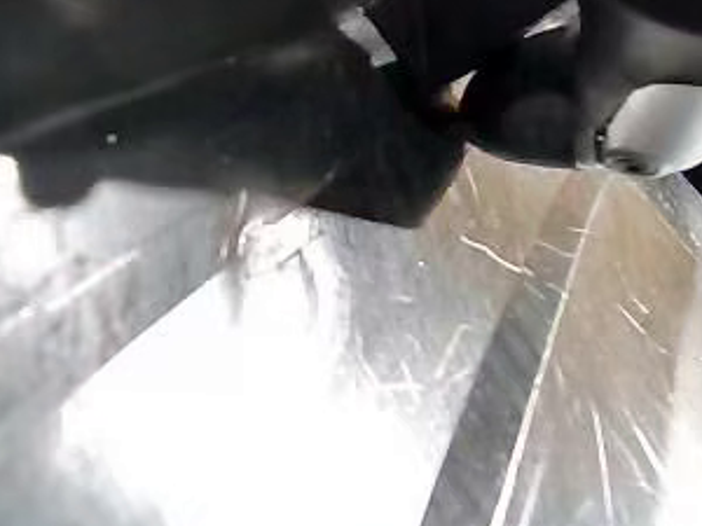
hey which is further back, the spot at (398, 323) or the spot at (508, 139)
A: the spot at (398, 323) B: the spot at (508, 139)
B
Going by depth from the camera, is the spot at (111, 167) the nearer one relative to the spot at (384, 286)?
A: Yes B: No
A
What depth would a depth sensor at the camera report for the spot at (1, 298)?
A: 17.1 cm B: 8.1 cm
B
Pick the farther one: the spot at (101, 265) or the spot at (438, 307).
A: the spot at (438, 307) B: the spot at (101, 265)
A
Report the point-to-point distance between the spot at (508, 139) and the spot at (384, 286).
A: 2.8 cm B: 1.9 cm C: 4.3 cm
C
I'm wondering how far the spot at (438, 307) is from the spot at (398, 323).
1.3 cm.
What's the length of the vector from the spot at (1, 298) to the spot at (111, 167)?
A: 2.5 cm B: 7.0 cm C: 11.5 cm D: 4.2 cm
A
